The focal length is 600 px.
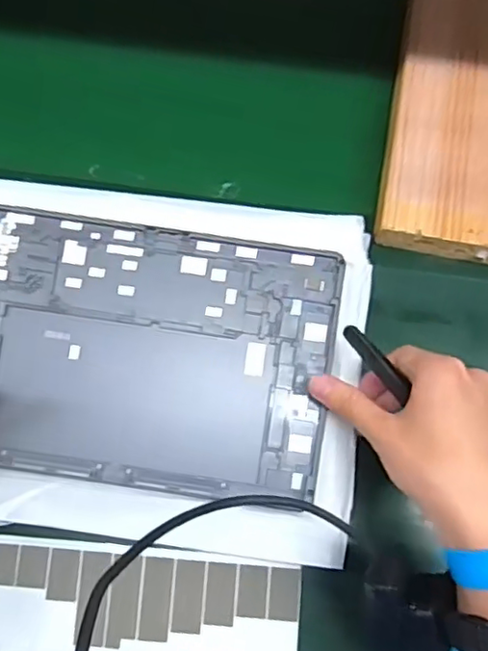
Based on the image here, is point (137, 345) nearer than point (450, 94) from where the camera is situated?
Yes

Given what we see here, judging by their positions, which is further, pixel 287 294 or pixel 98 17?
pixel 98 17

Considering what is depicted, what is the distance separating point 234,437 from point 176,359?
0.06m

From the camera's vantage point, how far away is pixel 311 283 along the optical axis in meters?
0.40

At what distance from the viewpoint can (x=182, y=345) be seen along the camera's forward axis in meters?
0.39

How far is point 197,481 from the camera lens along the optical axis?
14.57 inches

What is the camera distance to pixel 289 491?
0.37 metres

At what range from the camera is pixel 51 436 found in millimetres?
373

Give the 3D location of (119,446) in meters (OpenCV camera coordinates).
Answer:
(-0.080, 0.078, 0.374)

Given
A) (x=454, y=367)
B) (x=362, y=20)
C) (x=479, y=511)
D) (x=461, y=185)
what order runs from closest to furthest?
(x=479, y=511)
(x=454, y=367)
(x=461, y=185)
(x=362, y=20)

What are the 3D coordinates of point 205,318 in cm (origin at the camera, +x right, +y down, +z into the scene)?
(-2.6, -0.3, 39.4)

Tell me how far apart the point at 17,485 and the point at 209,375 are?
0.14m

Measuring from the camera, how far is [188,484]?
0.37 meters

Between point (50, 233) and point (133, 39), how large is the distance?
0.45m

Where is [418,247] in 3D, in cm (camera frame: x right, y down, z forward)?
(12.8, -5.5, 46.0)

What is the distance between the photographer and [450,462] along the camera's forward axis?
30.9 centimetres

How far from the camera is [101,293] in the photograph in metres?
0.39

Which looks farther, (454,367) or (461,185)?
(461,185)

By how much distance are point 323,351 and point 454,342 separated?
121 millimetres

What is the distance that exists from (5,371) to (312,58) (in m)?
0.56

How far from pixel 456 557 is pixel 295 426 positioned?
127 mm

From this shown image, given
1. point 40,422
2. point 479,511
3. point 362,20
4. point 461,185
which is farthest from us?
point 362,20

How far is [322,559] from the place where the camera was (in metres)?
0.37
